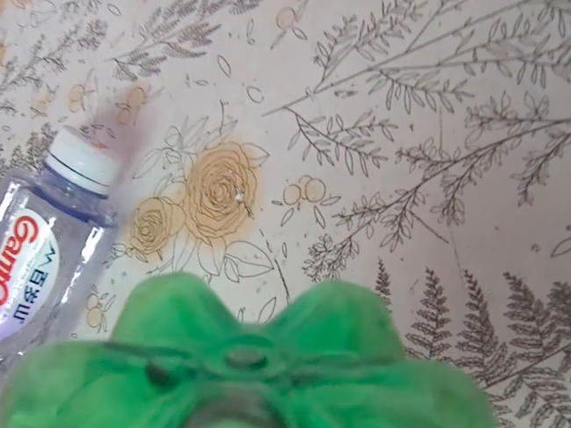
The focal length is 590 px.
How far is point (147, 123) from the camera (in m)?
0.300
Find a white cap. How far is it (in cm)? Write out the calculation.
Location: (79, 156)
Endpoints: (52, 143), (115, 179)
Apparent span = sqrt((115 - 52)**2 + (179 - 143)**2) = 73 px
Real span ~ 3.1 cm
Depth = focal length * real span / apparent span = 590 * 3.1 / 73 = 25.1 cm
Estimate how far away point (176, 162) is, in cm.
28.4
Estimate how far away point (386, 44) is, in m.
0.233
